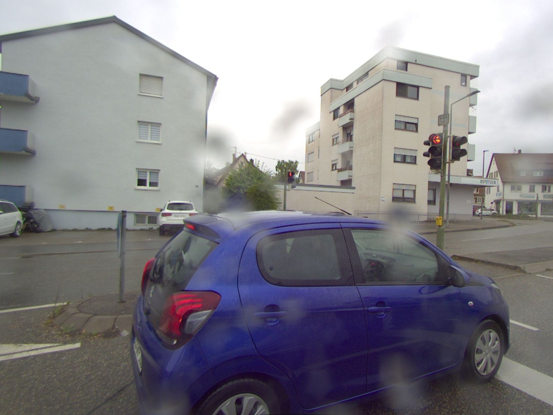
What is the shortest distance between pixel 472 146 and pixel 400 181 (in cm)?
1096

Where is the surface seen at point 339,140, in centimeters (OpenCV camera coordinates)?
(680, -684, 3617)

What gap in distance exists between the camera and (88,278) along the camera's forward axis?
19326mm

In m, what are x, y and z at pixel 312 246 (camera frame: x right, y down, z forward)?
(0.32, 0.32, 2.89)

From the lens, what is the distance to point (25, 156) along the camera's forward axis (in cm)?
1856

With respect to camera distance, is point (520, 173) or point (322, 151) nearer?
point (322, 151)

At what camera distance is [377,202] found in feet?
94.7

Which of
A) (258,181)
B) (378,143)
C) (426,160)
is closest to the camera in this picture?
(426,160)

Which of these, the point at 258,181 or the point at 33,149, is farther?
the point at 33,149

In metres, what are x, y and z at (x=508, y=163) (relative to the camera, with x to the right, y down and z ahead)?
(47.88, -8.71, 67.28)

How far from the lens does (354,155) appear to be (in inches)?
1299

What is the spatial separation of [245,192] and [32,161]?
11.4 meters

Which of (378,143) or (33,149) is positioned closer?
(33,149)

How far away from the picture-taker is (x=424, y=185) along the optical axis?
3014cm

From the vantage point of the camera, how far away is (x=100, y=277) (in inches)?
760

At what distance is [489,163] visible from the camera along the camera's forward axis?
7181 centimetres

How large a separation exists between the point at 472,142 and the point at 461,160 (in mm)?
2445

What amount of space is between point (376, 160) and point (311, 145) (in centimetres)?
2112

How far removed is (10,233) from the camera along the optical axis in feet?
48.4

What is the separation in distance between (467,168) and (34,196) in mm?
35836

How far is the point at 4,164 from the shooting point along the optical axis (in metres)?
18.3

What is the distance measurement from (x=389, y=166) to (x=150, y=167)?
63.2 ft

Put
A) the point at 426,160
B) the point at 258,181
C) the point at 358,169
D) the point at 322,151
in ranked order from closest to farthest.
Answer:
1. the point at 426,160
2. the point at 258,181
3. the point at 358,169
4. the point at 322,151
